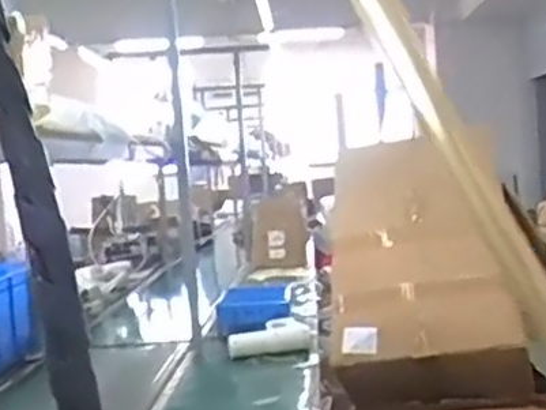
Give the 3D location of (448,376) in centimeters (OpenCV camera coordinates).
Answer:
(42.5, 41.5, 190.2)

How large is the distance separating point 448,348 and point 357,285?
1.639 feet

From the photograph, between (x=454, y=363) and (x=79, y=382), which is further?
(x=454, y=363)

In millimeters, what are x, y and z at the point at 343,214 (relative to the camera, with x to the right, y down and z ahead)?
(193, 26, 2148)

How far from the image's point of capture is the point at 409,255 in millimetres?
2066

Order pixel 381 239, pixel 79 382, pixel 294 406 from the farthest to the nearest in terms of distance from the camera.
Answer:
1. pixel 381 239
2. pixel 294 406
3. pixel 79 382

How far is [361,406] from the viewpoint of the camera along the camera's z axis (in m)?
2.08

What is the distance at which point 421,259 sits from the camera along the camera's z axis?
6.709ft

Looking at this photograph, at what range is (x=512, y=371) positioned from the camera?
6.077ft

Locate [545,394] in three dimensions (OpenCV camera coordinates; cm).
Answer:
(66.6, 46.3, 191.2)

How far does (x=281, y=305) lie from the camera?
227.4 centimetres

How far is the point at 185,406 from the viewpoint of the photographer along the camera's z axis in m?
1.63

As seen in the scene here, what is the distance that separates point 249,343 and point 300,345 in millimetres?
153

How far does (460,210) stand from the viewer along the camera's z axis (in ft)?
5.96

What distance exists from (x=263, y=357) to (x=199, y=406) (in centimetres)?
36.5

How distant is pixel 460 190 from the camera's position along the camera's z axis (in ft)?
5.82

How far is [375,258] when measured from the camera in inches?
85.32

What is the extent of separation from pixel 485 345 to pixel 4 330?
1180mm

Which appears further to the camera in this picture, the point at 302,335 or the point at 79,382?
the point at 302,335

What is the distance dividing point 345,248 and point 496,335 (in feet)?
1.87

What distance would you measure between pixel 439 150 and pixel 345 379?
2.064 feet

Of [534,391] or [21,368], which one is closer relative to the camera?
[534,391]

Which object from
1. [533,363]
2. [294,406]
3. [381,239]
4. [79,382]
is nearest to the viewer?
[79,382]
